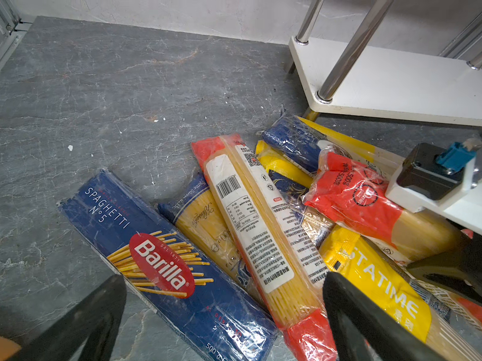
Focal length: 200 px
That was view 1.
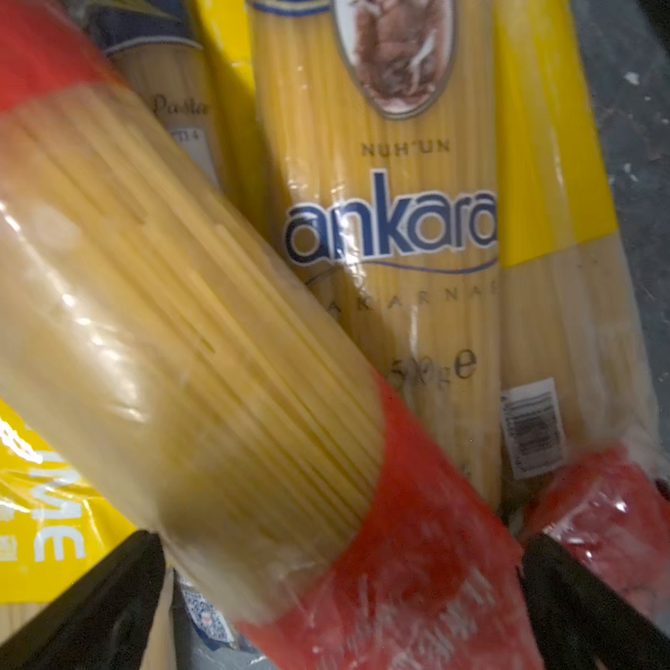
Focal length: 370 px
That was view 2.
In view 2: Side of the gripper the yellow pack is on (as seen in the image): left
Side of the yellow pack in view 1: right.
